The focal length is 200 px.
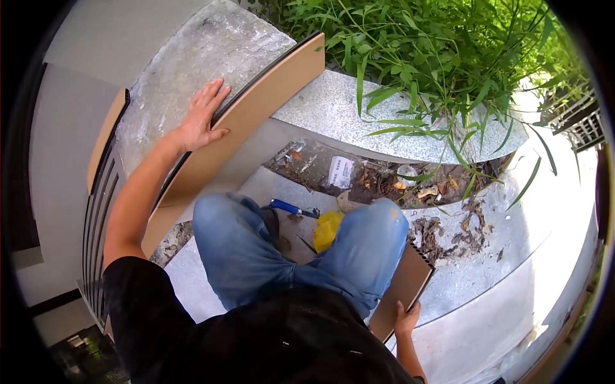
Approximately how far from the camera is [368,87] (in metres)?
0.48

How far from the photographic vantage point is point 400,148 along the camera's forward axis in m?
0.48

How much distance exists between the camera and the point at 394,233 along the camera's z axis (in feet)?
1.65

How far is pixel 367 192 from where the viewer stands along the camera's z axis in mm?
840

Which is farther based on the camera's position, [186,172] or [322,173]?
[322,173]

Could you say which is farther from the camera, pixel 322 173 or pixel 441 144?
pixel 322 173

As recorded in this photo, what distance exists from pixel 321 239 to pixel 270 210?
25.5 centimetres

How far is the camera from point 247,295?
1.356 feet

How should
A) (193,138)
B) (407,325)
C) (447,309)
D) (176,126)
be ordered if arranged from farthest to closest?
1. (447,309)
2. (407,325)
3. (176,126)
4. (193,138)

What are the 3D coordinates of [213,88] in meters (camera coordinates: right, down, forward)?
(-0.218, -0.238, 0.363)

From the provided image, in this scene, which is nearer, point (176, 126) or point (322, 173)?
point (176, 126)

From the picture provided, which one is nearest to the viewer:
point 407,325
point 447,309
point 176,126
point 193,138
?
point 193,138

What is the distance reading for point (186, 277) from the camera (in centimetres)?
99.8

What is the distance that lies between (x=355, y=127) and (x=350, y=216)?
255 millimetres

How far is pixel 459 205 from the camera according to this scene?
747mm

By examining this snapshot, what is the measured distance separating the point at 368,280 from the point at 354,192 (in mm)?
434

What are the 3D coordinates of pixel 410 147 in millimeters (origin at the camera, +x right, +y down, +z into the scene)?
(270, -125, 476)

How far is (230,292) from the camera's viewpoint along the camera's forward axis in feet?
1.33

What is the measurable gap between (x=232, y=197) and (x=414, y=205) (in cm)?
75.1

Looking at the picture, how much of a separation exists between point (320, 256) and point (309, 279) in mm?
113

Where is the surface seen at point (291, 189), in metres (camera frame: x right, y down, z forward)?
(-0.079, -0.019, 0.845)

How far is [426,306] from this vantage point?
78.6 centimetres

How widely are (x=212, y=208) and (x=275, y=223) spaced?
0.45m
